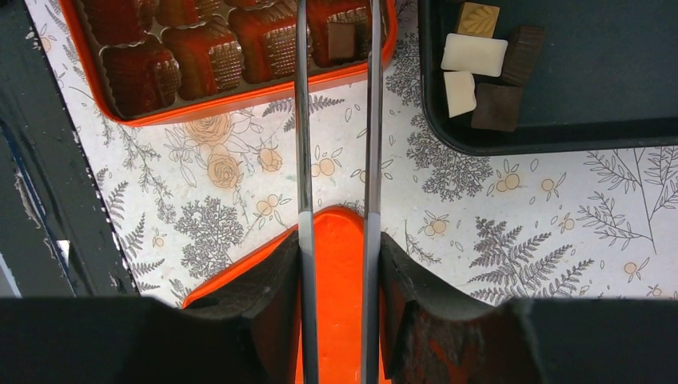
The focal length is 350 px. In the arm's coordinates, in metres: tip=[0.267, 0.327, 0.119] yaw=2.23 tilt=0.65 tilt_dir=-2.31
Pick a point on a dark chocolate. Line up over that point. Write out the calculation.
Dark chocolate: at (341, 42)
Spot straight below the gripper: (361, 185)
Offset right in the image ≈ -0.008 m
Offset up in the image ≈ 0.092 m
Image right, in the arm's axes = (cos(yaw), sin(yaw)) = (cos(2.23), sin(2.23)) = (-0.612, 0.790)
Image up, in the arm's axes = (-sin(yaw), cos(yaw)) = (-0.790, -0.612)
Move = offset right * image right + offset up * image up = -0.008 * (-0.612, 0.790) + 0.092 * (-0.790, -0.612) = (-0.068, -0.063) m
Target = tip + move = (0.267, 0.327) + (-0.068, -0.063) = (0.199, 0.264) m
Length of the move = sqrt((-0.068)^2 + (-0.063)^2) = 0.093 m
Lined up to begin with (within 0.02 m)? 0.093 >= 0.02, so no
